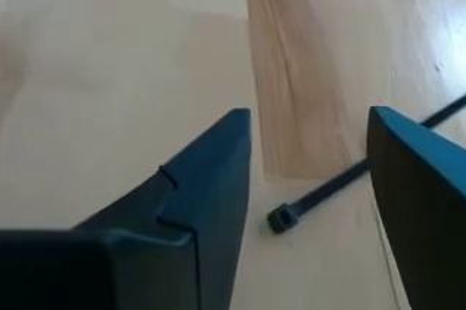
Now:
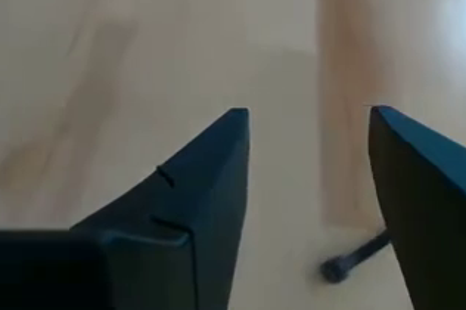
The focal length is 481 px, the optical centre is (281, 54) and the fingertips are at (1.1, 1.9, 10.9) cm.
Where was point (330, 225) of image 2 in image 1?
[275, 177]
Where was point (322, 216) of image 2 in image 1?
[264, 168]
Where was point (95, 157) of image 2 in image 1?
[6, 122]
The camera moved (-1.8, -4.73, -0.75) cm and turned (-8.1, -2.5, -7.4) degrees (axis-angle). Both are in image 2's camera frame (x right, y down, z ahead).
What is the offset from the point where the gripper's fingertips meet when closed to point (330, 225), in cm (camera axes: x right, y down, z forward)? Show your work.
Match in image 1: (275, 177)
Lens distortion: small
With the camera's turn undone = (275, 177) rotated by (8.1, 2.5, 7.4) degrees = (285, 106)
Disparity in y = 106 - 225 = -119 px
Pixels from centre = 106 - 54 = 52 px
Depth = (focal length * move down - pixels from centre * move ahead) / disparity = (481 * (-4.73) - 52 * (-0.75)) / (-119) = (-2275.13 - (-39)) / (-119) = -2236.13 / (-119) = 18.8 cm
Right of the camera = (x - centre x) * depth / focal length = (330 - 281) * 18.8 / 481 = 1.9 cm
Down from the camera = (y - centre y) * depth / focal length = (225 - 54) * 18.8 / 481 = 6.7 cm
From the fingertips = (right, down, depth) - fingertips = (1.9, 6.7, 18.8) - (1.1, 1.9, 10.9) = (0.8, 4.8, 7.9) cm
Between the fingers? no
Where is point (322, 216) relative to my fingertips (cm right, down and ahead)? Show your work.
Match in image 1: (264, 168)
Lens distortion: small
With the camera's turn undone = (264, 168) rotated by (8.1, 2.5, 7.4) degrees = (275, 96)
Disparity in y = 96 - 216 = -120 px
Pixels from centre = 96 - 54 = 42 px
Depth = (focal length * move down - pixels from centre * move ahead) / disparity = (481 * (-4.73) - 42 * (-0.75)) / (-120) = (-2275.13 - (-31.5)) / (-120) = -2243.63 / (-120) = 18.7 cm
Right of the camera = (x - centre x) * depth / focal length = (322 - 281) * 18.7 / 481 = 1.6 cm
Down from the camera = (y - centre y) * depth / focal length = (216 - 54) * 18.7 / 481 = 6.3 cm
From the fingertips = (right, down, depth) - fingertips = (1.6, 6.3, 18.7) - (1.1, 1.9, 10.9) = (0.5, 4.4, 7.8) cm
Between the fingers? no
